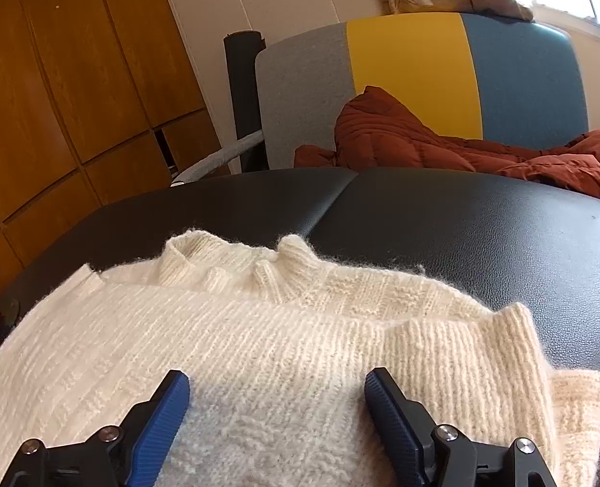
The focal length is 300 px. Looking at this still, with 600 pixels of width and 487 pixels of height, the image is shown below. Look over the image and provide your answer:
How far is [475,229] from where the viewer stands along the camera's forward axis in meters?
0.223

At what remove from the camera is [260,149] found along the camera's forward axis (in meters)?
1.126

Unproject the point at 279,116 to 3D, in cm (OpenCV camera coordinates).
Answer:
(-6.4, -46.6, 101.4)

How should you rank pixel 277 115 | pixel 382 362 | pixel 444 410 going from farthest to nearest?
1. pixel 277 115
2. pixel 382 362
3. pixel 444 410

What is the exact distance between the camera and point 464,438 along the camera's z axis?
0.060m

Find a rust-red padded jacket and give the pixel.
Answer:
(445, 146)

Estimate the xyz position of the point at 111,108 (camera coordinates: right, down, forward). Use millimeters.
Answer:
(-778, -625, 992)

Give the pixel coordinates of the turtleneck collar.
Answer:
(229, 266)

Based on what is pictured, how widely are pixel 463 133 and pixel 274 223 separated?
2.275 ft

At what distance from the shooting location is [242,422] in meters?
0.098

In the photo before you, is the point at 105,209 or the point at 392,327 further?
the point at 105,209

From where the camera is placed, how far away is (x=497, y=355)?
0.349 feet

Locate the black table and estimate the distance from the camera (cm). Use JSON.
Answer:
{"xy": [469, 227], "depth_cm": 22.7}

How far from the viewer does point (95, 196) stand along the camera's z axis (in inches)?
38.67

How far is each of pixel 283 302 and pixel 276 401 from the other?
0.214 feet

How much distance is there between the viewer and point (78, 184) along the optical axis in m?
0.909

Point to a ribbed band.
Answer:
(493, 342)

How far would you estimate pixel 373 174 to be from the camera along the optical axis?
37.8 cm

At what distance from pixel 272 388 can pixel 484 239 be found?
0.200 meters

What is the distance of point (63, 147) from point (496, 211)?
127.3 centimetres

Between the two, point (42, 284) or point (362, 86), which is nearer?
point (42, 284)
